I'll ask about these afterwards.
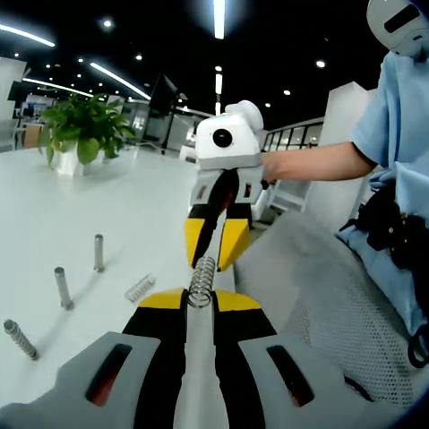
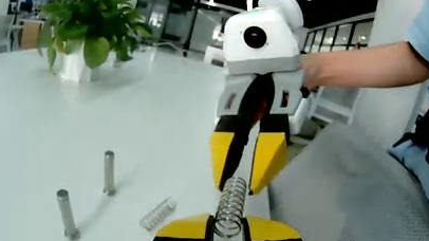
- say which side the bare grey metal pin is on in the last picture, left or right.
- Left
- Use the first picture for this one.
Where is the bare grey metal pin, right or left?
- Left
